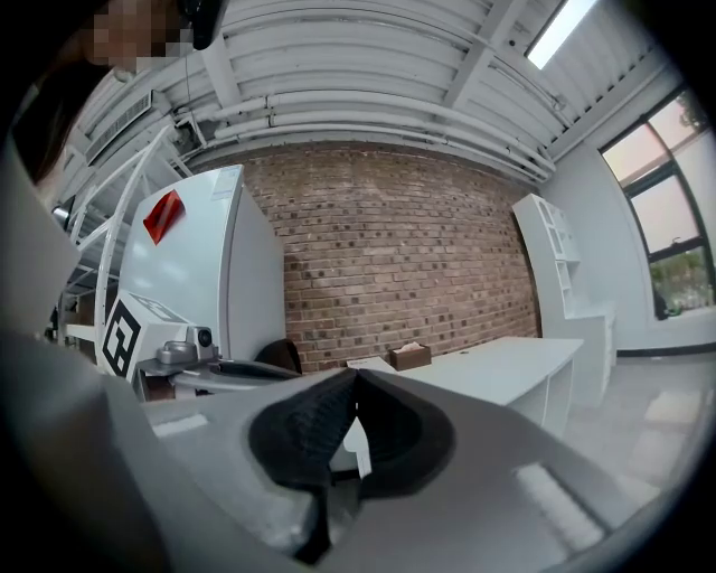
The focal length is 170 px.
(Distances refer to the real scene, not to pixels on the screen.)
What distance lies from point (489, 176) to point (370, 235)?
1709 mm

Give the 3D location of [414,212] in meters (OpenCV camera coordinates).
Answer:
(0.411, -0.551, 1.171)

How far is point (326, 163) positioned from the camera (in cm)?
116.4

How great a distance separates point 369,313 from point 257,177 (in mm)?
1326

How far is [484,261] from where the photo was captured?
1186 mm

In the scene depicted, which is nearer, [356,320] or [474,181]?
[356,320]

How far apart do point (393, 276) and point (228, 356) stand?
3.027 ft

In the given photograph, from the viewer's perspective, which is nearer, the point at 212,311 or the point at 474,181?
the point at 212,311

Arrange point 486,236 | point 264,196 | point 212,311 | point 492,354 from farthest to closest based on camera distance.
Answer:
point 486,236
point 264,196
point 492,354
point 212,311

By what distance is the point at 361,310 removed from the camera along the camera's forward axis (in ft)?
3.245

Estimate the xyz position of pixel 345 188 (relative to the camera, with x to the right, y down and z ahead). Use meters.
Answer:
(-0.103, -0.712, 1.135)

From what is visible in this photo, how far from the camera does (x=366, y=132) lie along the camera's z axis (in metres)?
1.287

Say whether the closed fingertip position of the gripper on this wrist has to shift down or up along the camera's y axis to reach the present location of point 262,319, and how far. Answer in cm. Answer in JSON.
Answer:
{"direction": "down", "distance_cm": 7.0}

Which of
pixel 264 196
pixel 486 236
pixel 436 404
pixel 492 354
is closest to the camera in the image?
pixel 436 404

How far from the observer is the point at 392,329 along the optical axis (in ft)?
3.251

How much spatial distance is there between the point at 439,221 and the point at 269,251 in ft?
3.876

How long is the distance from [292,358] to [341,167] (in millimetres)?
1368

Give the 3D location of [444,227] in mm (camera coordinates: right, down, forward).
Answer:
(655, -448, 1183)

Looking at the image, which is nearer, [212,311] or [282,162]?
[212,311]

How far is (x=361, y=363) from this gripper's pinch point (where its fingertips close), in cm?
82.8

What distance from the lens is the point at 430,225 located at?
1.167 metres

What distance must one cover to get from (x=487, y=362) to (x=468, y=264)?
73.3 centimetres

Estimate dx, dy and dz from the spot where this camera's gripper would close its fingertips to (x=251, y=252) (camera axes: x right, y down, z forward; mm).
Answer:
(-359, -167, 405)

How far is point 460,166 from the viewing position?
4.554ft

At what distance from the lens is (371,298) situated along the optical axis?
1010 mm

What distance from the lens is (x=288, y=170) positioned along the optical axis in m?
1.112

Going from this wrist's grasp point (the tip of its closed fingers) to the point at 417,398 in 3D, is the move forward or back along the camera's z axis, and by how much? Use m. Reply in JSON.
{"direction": "back", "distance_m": 0.038}
